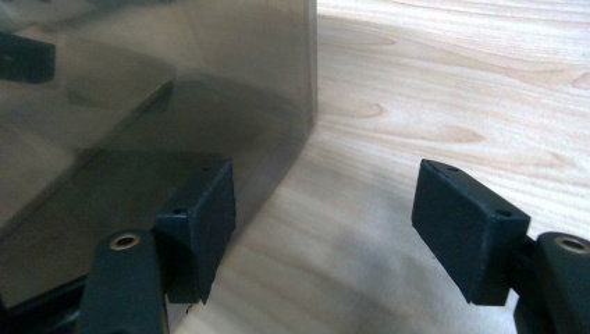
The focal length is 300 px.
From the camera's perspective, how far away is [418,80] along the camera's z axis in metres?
0.180

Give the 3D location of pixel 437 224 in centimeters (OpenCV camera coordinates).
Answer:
(4.1, 1.7, 8.7)

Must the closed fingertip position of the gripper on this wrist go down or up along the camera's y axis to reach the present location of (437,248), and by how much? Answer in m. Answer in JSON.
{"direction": "down", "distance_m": 0.017}

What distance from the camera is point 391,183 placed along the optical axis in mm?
143

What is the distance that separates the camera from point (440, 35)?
0.659 feet

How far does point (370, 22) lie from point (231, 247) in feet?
0.613

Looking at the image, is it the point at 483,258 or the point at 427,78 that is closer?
the point at 483,258

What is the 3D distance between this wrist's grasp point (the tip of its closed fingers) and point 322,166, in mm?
43

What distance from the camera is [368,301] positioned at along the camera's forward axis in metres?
0.115

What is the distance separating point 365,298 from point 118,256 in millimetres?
90

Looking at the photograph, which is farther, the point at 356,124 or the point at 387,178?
the point at 356,124

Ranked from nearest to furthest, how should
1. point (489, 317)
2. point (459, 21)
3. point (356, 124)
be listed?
1. point (489, 317)
2. point (356, 124)
3. point (459, 21)

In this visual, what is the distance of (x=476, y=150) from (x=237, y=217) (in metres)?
0.120

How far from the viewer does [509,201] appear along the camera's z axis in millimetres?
128

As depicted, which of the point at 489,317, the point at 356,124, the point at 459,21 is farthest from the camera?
the point at 459,21

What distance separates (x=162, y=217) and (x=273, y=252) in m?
0.074

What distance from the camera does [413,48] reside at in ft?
0.648

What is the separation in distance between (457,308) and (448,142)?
78 mm

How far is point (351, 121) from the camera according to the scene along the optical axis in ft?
0.556

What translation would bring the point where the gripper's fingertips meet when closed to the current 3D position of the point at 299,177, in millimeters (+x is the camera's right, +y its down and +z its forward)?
(-6, -1, 41)

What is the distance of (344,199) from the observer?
0.142m

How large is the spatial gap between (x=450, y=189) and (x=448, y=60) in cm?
13.7

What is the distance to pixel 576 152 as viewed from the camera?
13.6 cm

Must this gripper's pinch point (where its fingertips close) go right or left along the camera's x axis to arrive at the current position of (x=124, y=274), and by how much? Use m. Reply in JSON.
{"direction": "left", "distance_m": 0.040}

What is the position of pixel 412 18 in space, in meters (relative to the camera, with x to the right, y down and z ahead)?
(0.085, -0.107, 0.217)

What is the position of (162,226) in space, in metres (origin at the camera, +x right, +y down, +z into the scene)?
(-0.029, 0.013, 0.067)

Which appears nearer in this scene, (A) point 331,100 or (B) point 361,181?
(B) point 361,181
